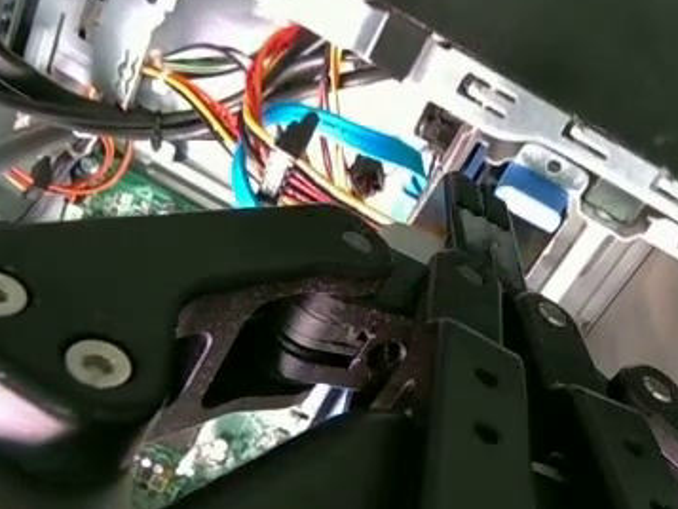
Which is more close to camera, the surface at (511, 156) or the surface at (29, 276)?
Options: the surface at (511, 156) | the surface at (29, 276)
the surface at (29, 276)
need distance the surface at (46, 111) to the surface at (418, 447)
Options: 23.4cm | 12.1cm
23.4cm
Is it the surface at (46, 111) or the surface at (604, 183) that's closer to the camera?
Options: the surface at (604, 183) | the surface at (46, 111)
the surface at (604, 183)
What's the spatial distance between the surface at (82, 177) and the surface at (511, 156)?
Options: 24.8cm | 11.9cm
24.8cm
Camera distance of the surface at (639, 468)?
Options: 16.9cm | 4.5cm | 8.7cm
8.7cm
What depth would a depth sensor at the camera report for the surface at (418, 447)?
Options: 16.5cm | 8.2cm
8.2cm
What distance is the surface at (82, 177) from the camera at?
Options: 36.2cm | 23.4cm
36.2cm
